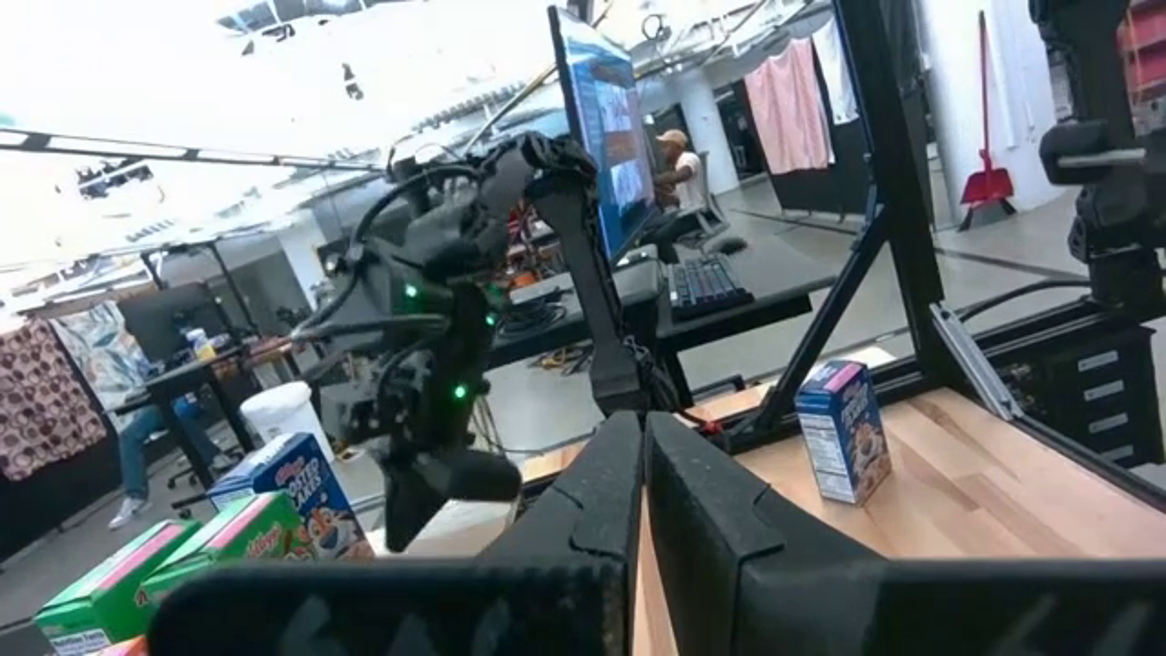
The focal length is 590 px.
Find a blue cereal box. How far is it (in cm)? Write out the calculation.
Location: (835, 401)
Edges: (826, 362), (861, 504)
Apparent span = sqrt((861 - 826)^2 + (504 - 362)^2) = 146 px
Actual span ≈ 14.0 cm
Distance = focal length * actual span / apparent span = 590 * 14.0 / 146 = 56.6 cm
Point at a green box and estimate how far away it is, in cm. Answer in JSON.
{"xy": [257, 529], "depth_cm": 32.8}
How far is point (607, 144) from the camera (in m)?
1.143
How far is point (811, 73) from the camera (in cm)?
445.3
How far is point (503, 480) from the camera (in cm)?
42.2
